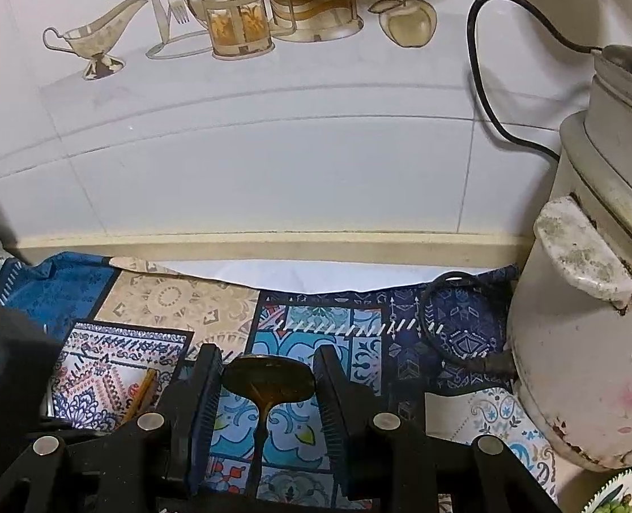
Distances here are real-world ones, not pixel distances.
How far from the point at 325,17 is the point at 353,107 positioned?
8.4 cm

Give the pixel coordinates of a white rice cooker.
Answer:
[623, 320]

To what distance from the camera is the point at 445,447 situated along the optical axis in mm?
73

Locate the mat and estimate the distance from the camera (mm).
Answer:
[170, 301], 381 mm

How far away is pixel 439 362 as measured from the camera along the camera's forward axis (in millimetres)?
290

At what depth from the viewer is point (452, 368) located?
283 mm

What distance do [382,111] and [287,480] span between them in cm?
31.6

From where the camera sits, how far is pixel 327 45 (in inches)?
9.89

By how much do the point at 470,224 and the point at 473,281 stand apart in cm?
6.1

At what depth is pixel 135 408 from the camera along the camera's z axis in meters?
0.27

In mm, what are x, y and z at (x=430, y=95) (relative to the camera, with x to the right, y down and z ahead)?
(104, -139, 271)

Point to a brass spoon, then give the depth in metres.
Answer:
(268, 378), 0.116 metres

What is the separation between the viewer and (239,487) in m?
0.23

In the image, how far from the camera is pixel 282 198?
1.184 ft

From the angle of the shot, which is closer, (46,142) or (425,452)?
(425,452)

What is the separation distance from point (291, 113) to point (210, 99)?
76 mm

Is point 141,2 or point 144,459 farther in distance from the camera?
point 141,2

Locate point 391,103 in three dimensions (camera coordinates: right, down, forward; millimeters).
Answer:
(70, -133, 282)

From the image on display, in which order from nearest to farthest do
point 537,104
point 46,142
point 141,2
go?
point 141,2, point 537,104, point 46,142

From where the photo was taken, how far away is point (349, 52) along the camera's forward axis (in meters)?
0.25
